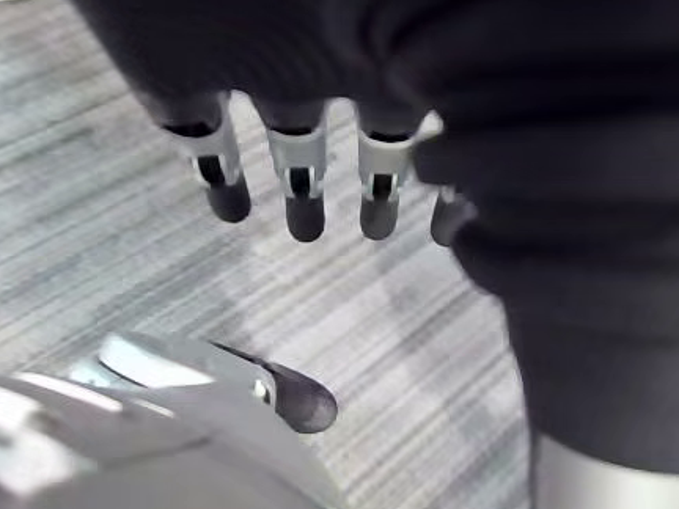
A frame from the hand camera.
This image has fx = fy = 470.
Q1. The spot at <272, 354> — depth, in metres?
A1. 0.563 m

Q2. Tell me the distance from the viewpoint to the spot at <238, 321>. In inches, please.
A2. 22.2 in

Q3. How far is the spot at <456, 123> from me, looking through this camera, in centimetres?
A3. 7.2 cm

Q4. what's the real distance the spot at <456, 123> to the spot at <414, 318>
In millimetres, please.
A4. 561 mm

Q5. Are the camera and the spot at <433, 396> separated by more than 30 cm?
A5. yep

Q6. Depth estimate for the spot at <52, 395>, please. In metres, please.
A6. 0.120 m

